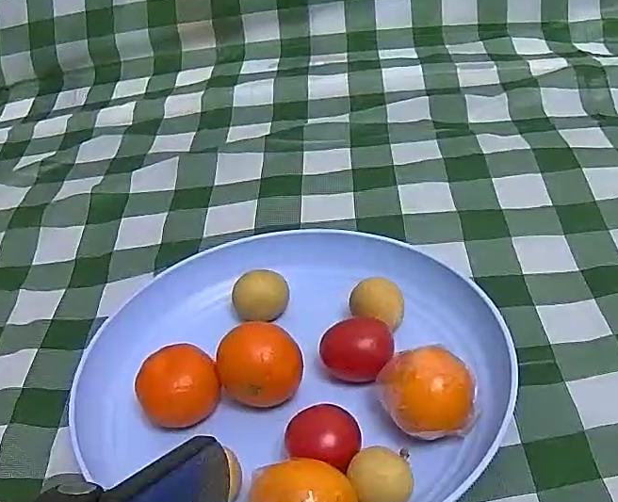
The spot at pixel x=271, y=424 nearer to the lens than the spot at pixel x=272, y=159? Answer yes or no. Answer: yes
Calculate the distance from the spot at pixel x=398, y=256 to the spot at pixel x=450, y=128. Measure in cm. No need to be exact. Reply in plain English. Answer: I'd say 18 cm.
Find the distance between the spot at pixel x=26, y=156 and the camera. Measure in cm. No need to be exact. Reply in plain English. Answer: It's 56 cm away.
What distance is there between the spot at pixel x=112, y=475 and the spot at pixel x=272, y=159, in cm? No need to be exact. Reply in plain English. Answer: Roughly 27 cm.
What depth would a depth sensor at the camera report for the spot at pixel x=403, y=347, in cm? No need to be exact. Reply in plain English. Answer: The spot at pixel x=403, y=347 sits about 34 cm away.
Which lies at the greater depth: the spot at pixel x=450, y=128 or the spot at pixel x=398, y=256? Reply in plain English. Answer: The farther one is the spot at pixel x=450, y=128.
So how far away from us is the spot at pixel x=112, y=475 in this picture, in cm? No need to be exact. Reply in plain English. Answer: Roughly 28 cm from the viewpoint.
